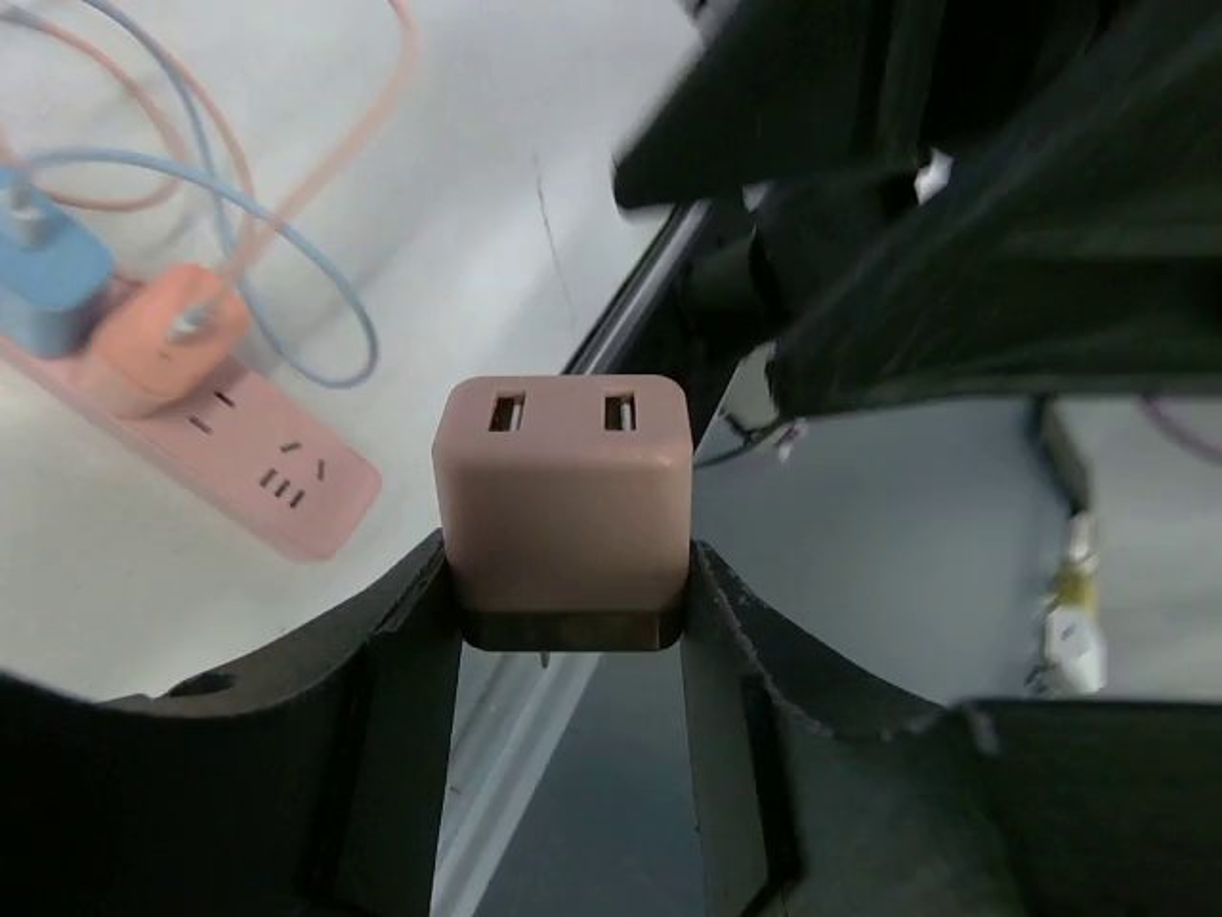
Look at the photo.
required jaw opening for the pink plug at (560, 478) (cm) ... 3.9
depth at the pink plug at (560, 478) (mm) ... 113
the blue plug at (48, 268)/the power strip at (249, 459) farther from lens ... power strip
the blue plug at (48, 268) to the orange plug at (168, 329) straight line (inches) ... 1.3
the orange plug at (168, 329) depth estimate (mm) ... 215
